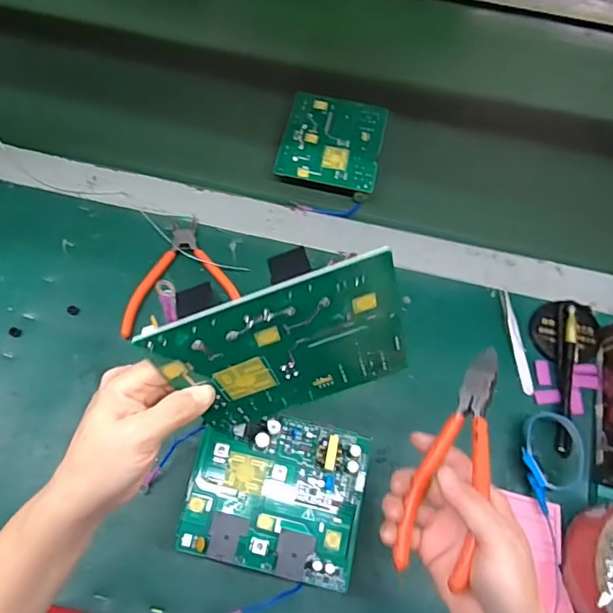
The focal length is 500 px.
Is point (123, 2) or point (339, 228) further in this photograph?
point (123, 2)

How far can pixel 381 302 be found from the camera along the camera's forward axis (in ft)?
0.885

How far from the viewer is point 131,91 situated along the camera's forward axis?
0.817 m

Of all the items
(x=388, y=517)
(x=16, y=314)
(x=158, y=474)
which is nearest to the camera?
(x=388, y=517)

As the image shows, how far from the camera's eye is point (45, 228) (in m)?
0.542

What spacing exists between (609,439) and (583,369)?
7.9 cm

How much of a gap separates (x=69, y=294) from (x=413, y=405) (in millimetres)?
371

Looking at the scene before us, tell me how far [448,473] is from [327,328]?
0.120 m

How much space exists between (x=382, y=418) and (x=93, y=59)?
2.196 feet

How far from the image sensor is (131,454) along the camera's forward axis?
0.823 feet

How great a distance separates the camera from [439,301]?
1.807 feet

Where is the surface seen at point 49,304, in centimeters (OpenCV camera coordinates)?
(-26.7, -0.2, 50.8)

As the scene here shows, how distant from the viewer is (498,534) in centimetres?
27.8

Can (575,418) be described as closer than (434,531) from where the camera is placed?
No

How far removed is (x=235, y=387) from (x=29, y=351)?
1.011 feet

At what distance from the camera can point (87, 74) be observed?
0.752 m

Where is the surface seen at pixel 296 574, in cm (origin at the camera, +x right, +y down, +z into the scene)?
(-0.7, 19.0, 35.0)

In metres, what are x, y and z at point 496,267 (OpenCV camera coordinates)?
(0.209, -0.042, 0.571)

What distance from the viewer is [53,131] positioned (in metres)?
0.749

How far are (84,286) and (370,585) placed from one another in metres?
0.405

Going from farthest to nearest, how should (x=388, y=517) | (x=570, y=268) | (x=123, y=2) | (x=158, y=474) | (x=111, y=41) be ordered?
(x=123, y=2) → (x=111, y=41) → (x=570, y=268) → (x=158, y=474) → (x=388, y=517)

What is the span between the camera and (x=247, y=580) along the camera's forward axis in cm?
42.9

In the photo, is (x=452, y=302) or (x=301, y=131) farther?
(x=301, y=131)
